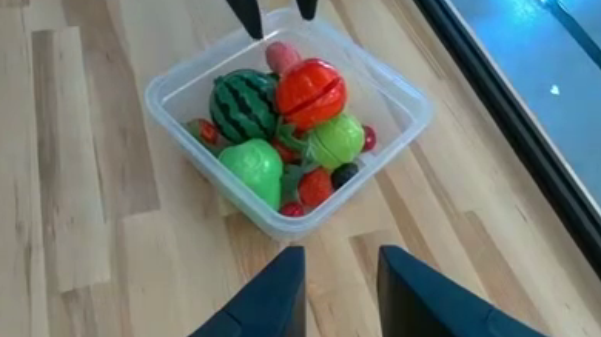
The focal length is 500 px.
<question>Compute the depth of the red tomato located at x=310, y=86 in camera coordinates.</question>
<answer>About 37 cm</answer>
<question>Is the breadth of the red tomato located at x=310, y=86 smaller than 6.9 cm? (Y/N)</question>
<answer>Y</answer>
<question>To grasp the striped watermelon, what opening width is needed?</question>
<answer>About 5 cm</answer>
